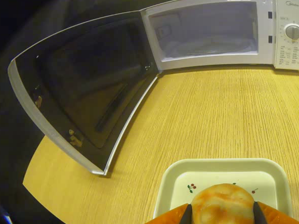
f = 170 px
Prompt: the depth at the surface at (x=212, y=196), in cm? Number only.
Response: 10.9

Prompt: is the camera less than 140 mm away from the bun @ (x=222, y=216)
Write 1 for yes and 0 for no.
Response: 1

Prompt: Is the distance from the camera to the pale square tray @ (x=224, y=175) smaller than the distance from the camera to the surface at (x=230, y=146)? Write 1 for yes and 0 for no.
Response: 1

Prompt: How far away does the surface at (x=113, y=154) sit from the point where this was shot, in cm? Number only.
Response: 25.7

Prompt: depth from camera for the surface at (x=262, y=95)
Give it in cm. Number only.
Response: 25.3

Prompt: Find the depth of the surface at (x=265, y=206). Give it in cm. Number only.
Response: 8.6

